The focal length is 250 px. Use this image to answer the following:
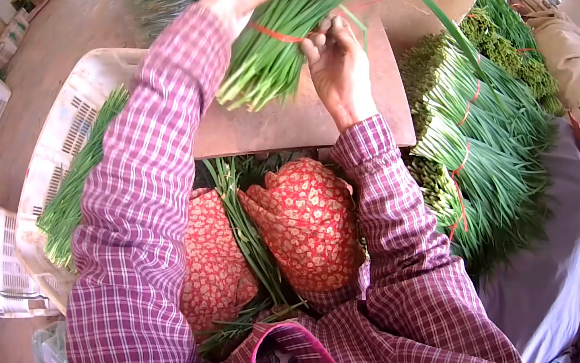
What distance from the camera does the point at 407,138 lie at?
0.389m

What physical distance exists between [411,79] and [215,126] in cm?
56.6

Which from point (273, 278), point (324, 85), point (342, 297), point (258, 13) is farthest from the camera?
point (273, 278)

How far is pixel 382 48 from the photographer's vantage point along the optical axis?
0.430 metres

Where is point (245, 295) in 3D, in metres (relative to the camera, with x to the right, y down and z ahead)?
(-0.076, 0.192, 0.387)

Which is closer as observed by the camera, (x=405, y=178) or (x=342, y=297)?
(x=405, y=178)

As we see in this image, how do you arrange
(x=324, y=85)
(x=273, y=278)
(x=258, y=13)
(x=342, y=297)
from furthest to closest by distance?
(x=273, y=278) > (x=342, y=297) > (x=324, y=85) > (x=258, y=13)

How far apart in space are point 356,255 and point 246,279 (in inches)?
7.66

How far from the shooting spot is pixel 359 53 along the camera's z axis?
236 millimetres

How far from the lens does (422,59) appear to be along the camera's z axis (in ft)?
1.942

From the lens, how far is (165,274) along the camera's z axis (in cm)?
21.2

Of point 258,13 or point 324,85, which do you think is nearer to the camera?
point 258,13

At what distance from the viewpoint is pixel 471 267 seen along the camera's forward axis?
0.521 meters

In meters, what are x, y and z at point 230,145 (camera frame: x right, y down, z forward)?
(-0.100, -0.062, 0.406)

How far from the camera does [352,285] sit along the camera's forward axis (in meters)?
0.354

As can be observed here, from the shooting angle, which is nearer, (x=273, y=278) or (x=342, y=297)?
(x=342, y=297)

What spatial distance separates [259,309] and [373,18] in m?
0.650

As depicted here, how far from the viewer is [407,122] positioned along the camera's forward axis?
1.303 ft

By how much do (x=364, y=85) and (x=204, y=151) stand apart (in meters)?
0.285

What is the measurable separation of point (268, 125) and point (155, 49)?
25.6 cm

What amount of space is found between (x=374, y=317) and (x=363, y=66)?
29.5cm

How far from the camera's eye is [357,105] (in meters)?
0.250

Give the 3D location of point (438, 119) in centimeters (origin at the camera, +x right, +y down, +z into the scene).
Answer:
(27.1, -11.8, 38.6)
